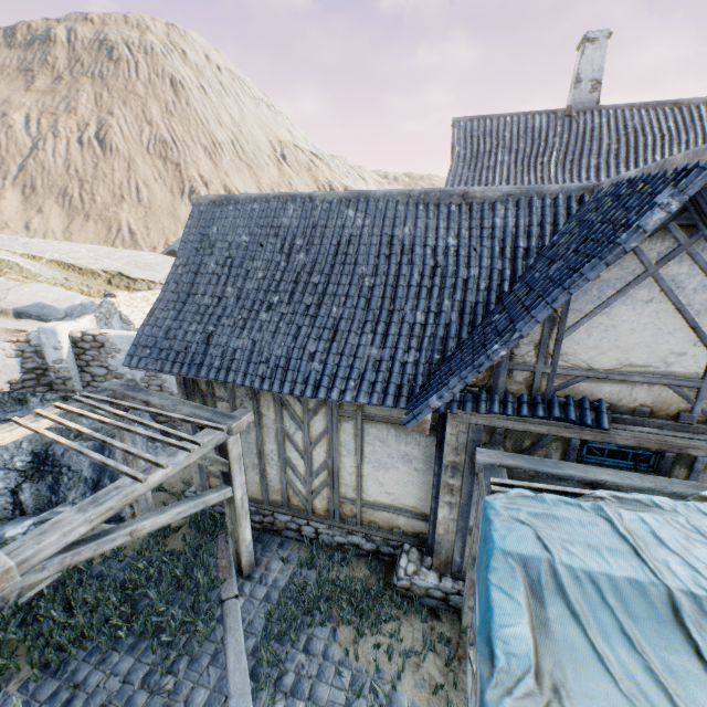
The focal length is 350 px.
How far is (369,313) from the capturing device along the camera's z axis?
5887mm

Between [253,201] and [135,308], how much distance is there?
1194 cm

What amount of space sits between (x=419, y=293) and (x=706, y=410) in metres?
3.89

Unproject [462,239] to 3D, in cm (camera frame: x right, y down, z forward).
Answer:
(182, -191, 591)

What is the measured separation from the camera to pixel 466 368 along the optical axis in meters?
4.24

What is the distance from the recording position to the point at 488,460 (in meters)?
4.37

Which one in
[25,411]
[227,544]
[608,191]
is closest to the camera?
[608,191]

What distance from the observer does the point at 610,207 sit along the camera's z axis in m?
4.26

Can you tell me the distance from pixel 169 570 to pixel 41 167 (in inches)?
2546

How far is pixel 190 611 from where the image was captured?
559 cm

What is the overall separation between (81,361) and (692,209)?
13358 millimetres

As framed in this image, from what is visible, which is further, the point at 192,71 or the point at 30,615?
the point at 192,71

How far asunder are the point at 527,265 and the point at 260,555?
22.7ft

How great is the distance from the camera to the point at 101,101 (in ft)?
191

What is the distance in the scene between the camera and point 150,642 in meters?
5.00

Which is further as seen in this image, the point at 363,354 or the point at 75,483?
the point at 75,483

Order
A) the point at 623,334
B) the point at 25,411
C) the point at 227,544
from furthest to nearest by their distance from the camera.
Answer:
the point at 25,411, the point at 227,544, the point at 623,334

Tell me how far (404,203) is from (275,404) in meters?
4.35

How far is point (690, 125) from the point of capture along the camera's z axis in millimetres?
11930

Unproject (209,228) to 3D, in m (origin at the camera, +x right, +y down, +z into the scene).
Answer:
(-2.99, -2.60, 7.33)

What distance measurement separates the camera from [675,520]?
134 inches

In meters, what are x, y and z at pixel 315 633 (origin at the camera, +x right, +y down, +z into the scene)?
(-0.58, 4.24, 5.36)

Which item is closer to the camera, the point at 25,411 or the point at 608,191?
the point at 608,191
